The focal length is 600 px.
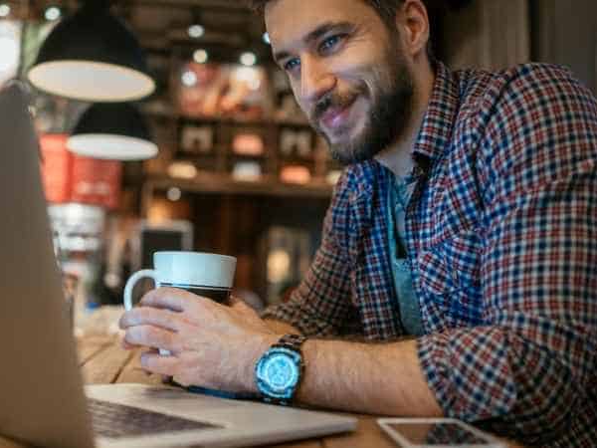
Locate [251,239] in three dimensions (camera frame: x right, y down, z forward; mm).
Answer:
(-586, 191, 7390)

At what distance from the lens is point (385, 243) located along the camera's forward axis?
125 centimetres

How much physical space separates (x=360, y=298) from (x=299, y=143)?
6.08 metres

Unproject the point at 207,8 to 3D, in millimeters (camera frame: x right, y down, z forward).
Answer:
(-1034, -2445, 6761)

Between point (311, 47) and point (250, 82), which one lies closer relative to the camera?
point (311, 47)

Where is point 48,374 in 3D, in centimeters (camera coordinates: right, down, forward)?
(-19, 11, 44)

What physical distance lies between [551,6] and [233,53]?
4.11m

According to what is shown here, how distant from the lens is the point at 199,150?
7090mm

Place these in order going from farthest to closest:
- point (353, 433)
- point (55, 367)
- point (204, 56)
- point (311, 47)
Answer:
point (204, 56)
point (311, 47)
point (353, 433)
point (55, 367)

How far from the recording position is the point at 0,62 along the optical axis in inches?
250

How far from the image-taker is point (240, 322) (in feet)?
2.55

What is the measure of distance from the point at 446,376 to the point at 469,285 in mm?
308

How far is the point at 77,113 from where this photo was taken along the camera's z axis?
22.0 feet

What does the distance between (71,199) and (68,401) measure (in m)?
6.40

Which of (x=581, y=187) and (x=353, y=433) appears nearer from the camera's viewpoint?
(x=353, y=433)

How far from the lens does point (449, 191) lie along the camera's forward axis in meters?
0.97

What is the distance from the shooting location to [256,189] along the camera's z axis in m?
7.05

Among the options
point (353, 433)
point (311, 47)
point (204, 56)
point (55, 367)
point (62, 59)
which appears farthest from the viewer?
point (204, 56)

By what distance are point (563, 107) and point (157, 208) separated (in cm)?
658

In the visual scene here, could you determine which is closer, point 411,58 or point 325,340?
point 325,340

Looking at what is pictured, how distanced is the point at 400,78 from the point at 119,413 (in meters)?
0.81

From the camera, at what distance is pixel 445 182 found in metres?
0.99

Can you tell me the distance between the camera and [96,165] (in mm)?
6525
